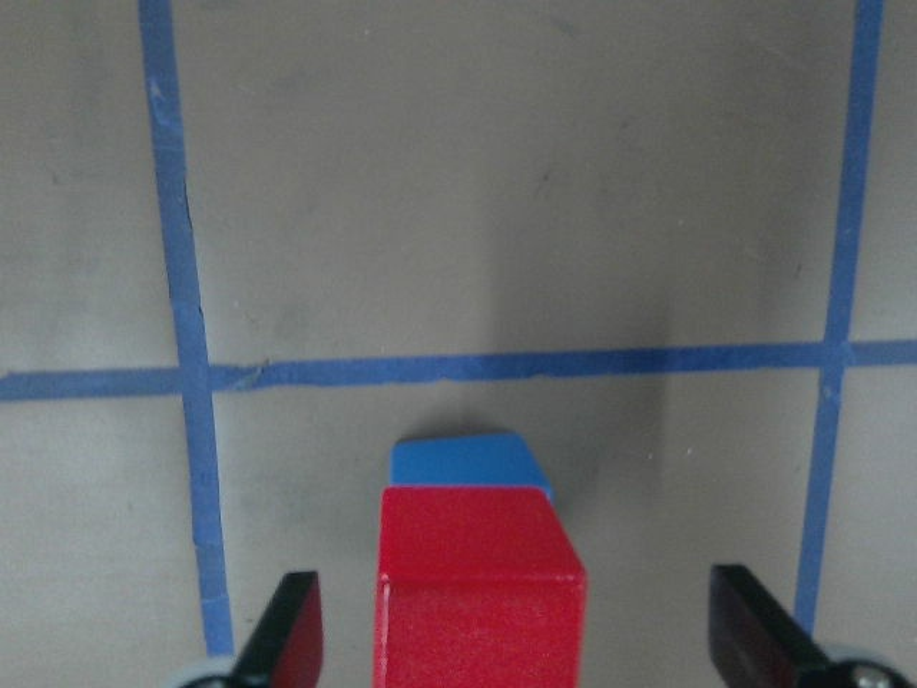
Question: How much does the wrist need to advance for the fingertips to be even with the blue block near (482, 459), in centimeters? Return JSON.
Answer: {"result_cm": 6.4}

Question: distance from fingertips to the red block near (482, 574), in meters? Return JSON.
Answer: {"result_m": 0.014}

